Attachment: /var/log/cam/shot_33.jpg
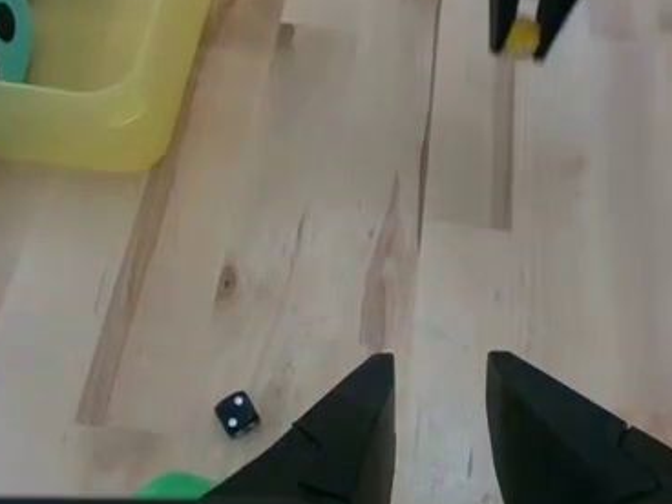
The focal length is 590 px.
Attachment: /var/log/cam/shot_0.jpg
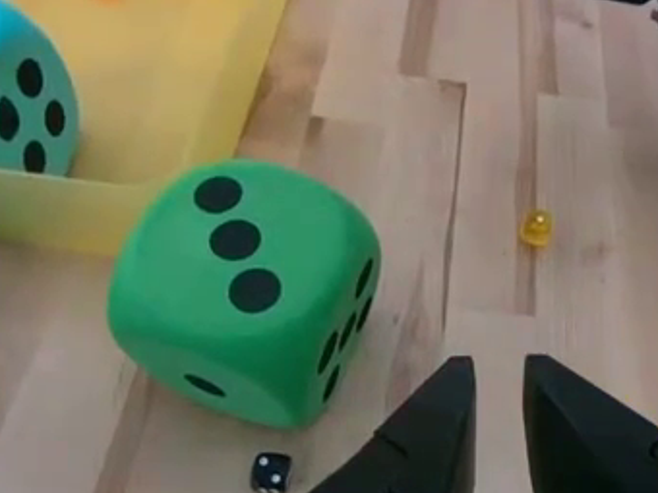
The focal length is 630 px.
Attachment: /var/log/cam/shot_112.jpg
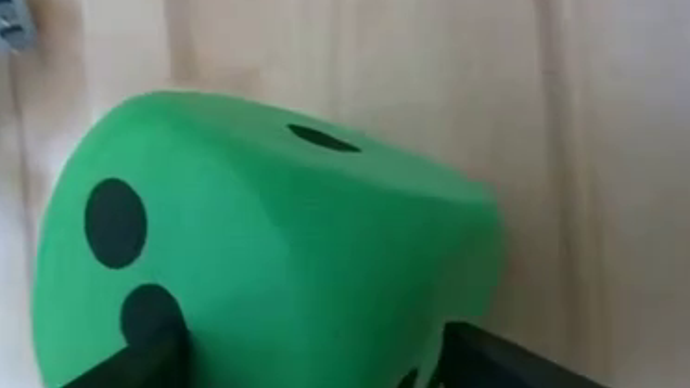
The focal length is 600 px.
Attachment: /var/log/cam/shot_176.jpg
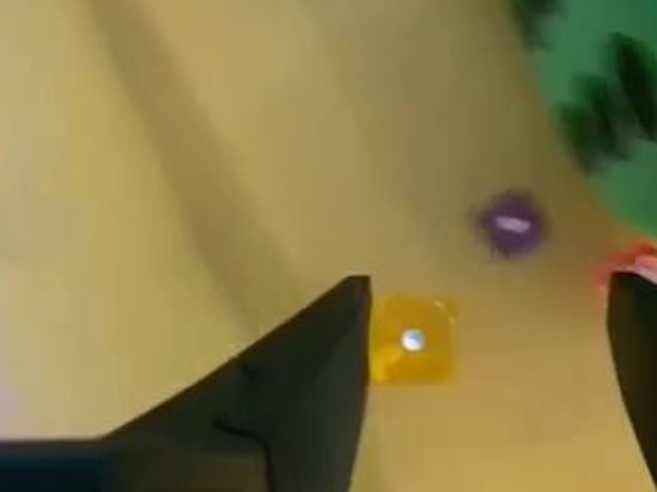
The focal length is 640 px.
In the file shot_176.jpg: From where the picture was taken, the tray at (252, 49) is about 17 centimeters away.
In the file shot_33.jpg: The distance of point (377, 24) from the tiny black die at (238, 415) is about 22 centimeters.
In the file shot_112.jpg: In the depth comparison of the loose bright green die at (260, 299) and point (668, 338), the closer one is the loose bright green die at (260, 299).
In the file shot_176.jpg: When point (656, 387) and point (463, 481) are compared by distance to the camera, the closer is point (656, 387).
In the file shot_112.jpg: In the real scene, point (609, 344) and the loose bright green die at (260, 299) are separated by 9 centimeters, point to point.
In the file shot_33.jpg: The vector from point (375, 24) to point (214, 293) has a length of 17 centimeters.
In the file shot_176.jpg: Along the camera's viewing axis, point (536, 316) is 15 centimeters out.
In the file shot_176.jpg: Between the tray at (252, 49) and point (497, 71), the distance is 6 centimeters.
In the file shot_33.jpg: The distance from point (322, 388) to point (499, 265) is 10 centimeters.
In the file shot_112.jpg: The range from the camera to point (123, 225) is 10 centimeters.
